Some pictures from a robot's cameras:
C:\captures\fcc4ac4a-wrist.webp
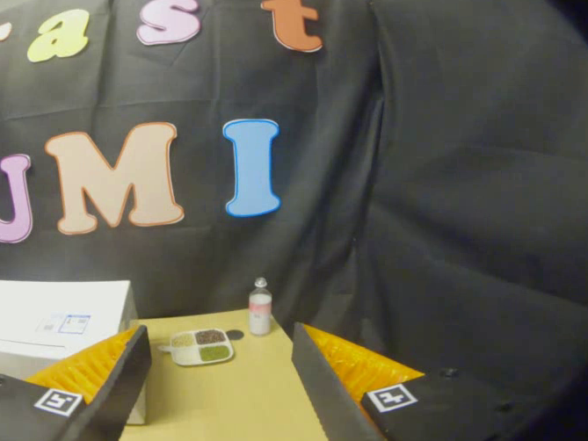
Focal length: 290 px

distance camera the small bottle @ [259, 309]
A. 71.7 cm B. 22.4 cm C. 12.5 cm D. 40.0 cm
A.
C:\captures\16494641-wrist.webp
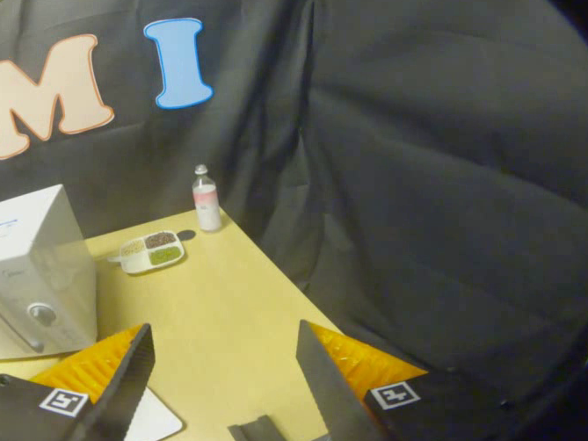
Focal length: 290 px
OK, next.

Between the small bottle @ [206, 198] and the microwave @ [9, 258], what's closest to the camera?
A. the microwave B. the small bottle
A.
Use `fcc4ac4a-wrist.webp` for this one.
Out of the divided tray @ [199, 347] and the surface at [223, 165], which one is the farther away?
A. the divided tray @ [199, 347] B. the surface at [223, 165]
B.
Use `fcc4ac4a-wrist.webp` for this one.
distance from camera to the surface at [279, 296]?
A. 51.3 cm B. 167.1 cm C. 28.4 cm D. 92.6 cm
D.
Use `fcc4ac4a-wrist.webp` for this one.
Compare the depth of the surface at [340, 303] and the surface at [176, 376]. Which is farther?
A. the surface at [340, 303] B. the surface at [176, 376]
A.
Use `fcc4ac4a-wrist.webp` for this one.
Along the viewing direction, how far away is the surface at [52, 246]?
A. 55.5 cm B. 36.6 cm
A.
